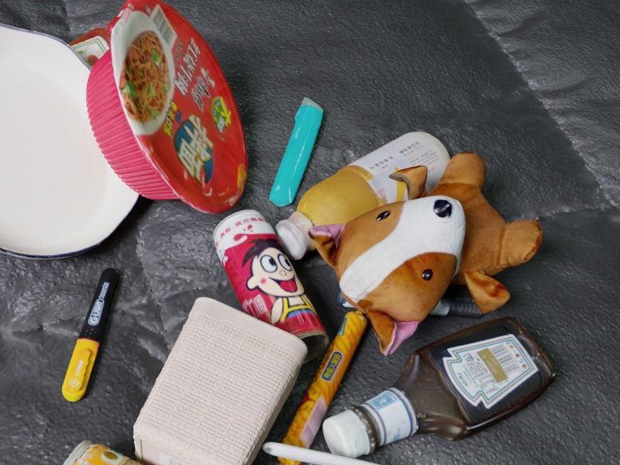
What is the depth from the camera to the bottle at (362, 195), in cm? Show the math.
Edges: (277, 236), (445, 147)
Actual span parallel to the image plane ≈ 17.6 cm
Apparent span = √((445 - 277)² + (236 - 147)²) = 190 px
Focal length ≈ 720 px
Depth = focal length × actual span / apparent span = 720 × 17.6 / 190 = 66.7 cm
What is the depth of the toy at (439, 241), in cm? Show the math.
Edges: (377, 338), (540, 225)
Actual span parallel to the image plane ≈ 16.5 cm
Apparent span = √((540 - 377)² + (338 - 225)²) = 198 px
Depth = focal length × actual span / apparent span = 720 × 16.5 / 198 = 60.0 cm
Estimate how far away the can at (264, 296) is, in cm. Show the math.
Edges: (231, 214), (305, 362)
Actual span parallel to the image plane ≈ 13.9 cm
Apparent span = √((305 - 231)² + (362 - 214)²) = 165 px
Depth = focal length × actual span / apparent span = 720 × 13.9 / 165 = 60.7 cm
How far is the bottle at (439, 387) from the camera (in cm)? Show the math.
Edges: (328, 448), (543, 350)
Actual span parallel to the image plane ≈ 19.0 cm
Apparent span = √((543 - 328)² + (448 - 350)²) = 236 px
Depth = focal length × actual span / apparent span = 720 × 19.0 / 236 = 58.0 cm
